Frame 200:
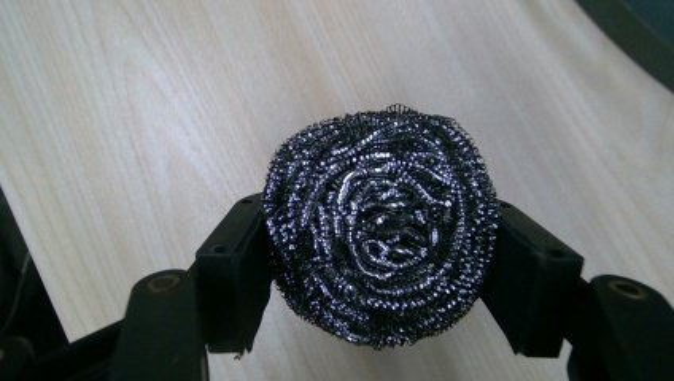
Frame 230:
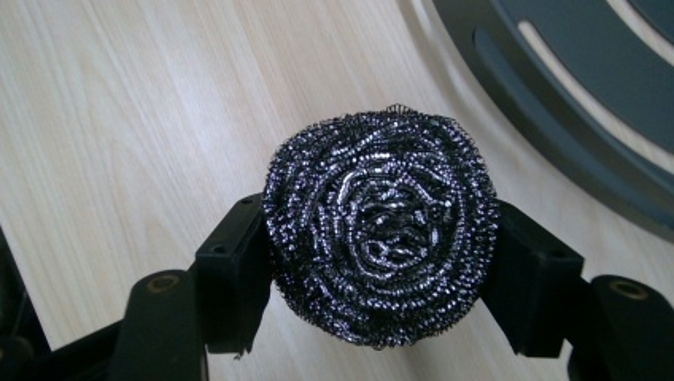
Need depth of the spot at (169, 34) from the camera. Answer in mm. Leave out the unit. 166
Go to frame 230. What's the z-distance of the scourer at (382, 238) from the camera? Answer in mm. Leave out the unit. 64
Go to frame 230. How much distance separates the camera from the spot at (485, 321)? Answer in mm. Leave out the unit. 156
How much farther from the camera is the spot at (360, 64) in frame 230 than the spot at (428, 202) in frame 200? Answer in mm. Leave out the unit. 97
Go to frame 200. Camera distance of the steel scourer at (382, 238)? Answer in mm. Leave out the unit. 64
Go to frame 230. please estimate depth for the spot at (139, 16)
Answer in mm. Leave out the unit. 167
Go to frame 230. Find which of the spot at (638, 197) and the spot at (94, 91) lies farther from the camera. spot at (94, 91)
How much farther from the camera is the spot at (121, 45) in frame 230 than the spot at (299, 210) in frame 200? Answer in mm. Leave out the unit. 99
